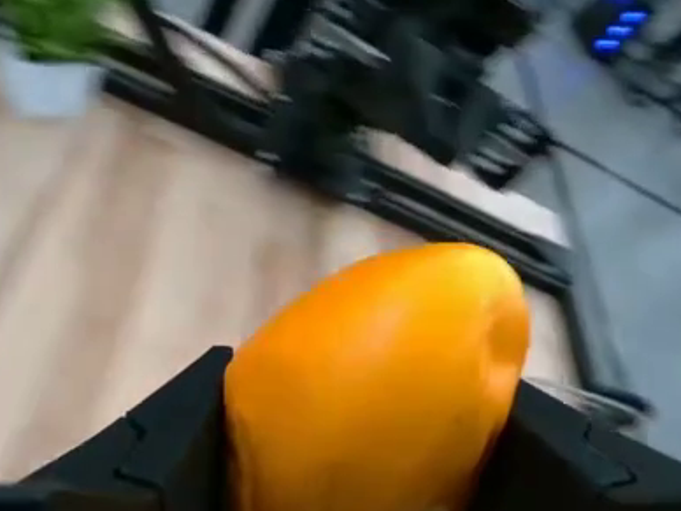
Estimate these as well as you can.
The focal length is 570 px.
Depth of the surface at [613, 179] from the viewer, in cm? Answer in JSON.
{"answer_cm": 355.1}
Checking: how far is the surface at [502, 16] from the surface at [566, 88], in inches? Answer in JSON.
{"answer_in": 159.7}
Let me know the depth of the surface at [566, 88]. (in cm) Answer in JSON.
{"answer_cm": 406.2}
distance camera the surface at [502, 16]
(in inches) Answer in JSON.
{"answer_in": 15.0}
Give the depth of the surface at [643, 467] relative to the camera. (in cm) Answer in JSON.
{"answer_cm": 6.5}
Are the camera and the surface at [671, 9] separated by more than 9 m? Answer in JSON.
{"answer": false}
